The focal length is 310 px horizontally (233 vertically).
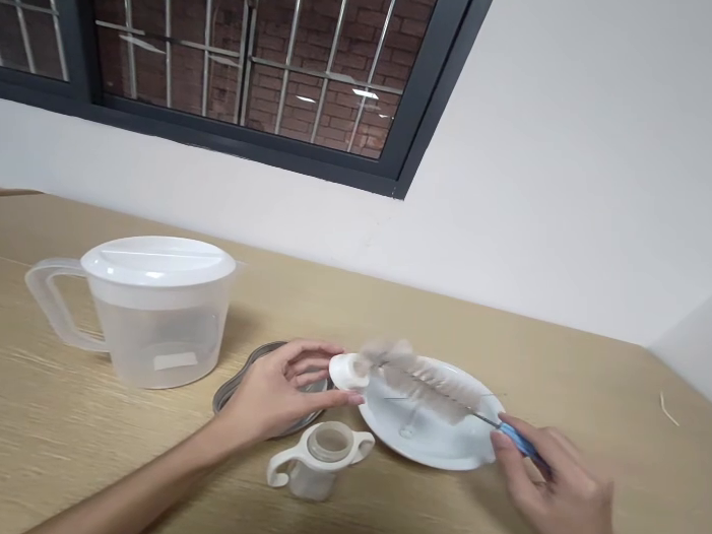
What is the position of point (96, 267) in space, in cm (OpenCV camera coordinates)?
(-24.5, 0.2, 31.0)

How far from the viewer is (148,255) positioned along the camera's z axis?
0.328 metres

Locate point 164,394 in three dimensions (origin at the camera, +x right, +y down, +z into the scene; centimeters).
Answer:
(-23.4, 20.6, 37.9)

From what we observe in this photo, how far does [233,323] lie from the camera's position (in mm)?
535

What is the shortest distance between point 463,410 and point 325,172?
0.744m

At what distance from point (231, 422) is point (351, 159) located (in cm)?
74.9

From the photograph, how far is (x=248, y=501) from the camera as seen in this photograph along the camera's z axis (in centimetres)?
27.7

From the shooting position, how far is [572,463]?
0.229m

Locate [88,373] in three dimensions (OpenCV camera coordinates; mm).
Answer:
(-336, 178, 396)

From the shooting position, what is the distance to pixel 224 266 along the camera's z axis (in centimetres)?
35.1

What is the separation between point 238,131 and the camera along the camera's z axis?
31.70 inches

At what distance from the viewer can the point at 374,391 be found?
0.404m

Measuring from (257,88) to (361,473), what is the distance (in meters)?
1.981

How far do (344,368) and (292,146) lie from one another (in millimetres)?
738

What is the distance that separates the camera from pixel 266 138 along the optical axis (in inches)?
31.59

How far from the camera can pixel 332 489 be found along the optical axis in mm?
289

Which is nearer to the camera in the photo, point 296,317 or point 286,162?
point 296,317

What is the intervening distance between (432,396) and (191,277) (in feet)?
0.947

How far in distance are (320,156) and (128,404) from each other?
2.430 ft
